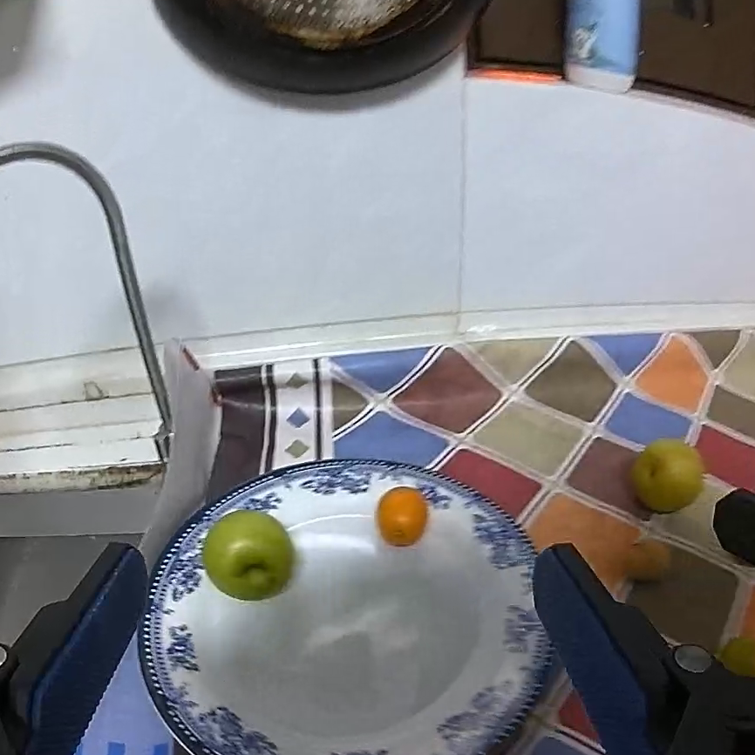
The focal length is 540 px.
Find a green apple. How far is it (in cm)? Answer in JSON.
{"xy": [247, 552], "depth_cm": 26.1}
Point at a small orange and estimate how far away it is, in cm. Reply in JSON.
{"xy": [401, 513], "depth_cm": 29.8}
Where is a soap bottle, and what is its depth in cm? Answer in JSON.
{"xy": [586, 41], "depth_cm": 31.5}
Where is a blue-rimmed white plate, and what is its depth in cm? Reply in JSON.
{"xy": [372, 682], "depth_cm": 23.6}
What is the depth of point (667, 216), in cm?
38.5
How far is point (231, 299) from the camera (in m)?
0.401
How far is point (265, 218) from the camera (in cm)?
36.7
